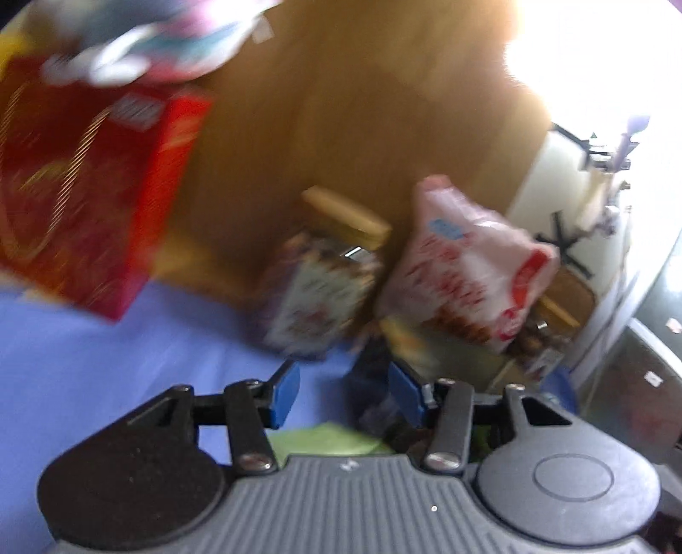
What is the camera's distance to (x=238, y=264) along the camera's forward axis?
0.35 m

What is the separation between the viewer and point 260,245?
0.35 meters

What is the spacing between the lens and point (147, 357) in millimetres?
208

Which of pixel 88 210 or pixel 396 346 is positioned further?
pixel 396 346

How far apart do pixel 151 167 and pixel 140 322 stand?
139mm

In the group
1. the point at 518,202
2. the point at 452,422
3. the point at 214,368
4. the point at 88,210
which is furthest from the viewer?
the point at 518,202

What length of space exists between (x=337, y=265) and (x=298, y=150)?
0.443 ft

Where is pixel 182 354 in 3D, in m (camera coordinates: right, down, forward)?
(-0.138, 0.051, 0.234)

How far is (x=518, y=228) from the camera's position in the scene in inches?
16.47

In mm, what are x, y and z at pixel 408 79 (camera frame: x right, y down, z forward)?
(65, -231, 282)

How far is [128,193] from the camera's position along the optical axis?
0.17 metres

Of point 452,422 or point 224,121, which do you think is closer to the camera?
point 452,422

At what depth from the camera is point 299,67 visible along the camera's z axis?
0.854 feet

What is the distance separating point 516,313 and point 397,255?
7.03 inches

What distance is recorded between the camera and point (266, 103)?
27.4 cm

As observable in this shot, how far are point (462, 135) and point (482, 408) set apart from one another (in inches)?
13.23

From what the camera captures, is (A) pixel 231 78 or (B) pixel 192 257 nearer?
(A) pixel 231 78

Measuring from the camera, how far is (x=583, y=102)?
32.9cm

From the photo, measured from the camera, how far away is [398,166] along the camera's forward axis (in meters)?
0.34

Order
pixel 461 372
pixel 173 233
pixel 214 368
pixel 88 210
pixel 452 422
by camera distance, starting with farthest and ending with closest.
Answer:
pixel 173 233
pixel 461 372
pixel 214 368
pixel 88 210
pixel 452 422

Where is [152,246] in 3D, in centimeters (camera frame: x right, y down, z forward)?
(-18.7, -4.4, 25.8)

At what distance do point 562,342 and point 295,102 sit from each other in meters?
0.48
